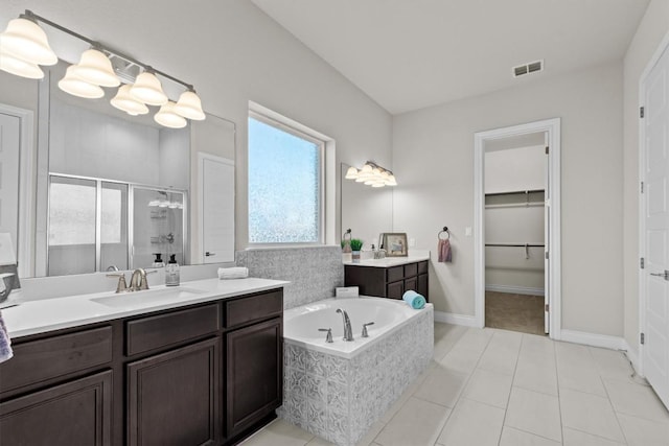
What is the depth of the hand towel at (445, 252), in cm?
418.6
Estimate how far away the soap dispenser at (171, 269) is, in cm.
185.1
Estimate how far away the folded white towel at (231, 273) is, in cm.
213.5
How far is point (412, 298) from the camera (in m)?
2.824
